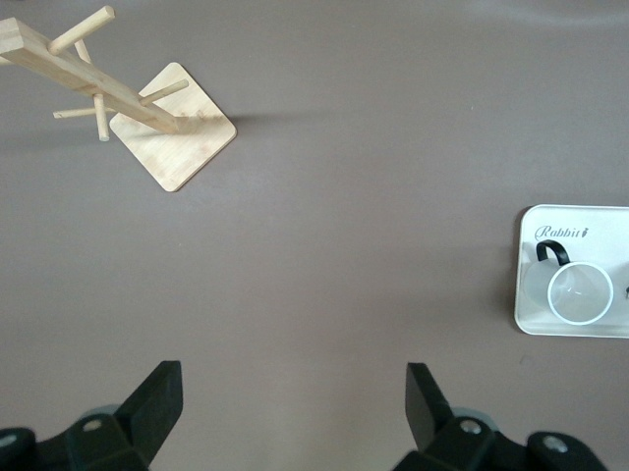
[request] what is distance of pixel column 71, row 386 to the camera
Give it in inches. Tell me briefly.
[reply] In camera coordinates, pixel column 71, row 386 has a depth of 27.0 inches.
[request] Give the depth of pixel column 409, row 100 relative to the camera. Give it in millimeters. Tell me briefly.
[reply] Pixel column 409, row 100 sits 631 millimeters from the camera.
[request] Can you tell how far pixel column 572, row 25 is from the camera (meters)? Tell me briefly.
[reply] From the lens, pixel column 572, row 25 is about 0.614 meters away.
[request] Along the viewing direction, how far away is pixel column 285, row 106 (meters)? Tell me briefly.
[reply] Pixel column 285, row 106 sits 0.639 meters from the camera.
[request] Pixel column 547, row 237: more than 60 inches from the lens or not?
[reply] No.
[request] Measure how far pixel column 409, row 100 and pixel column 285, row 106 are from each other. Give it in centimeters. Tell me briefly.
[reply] The distance separating pixel column 409, row 100 and pixel column 285, row 106 is roughly 20.7 centimeters.
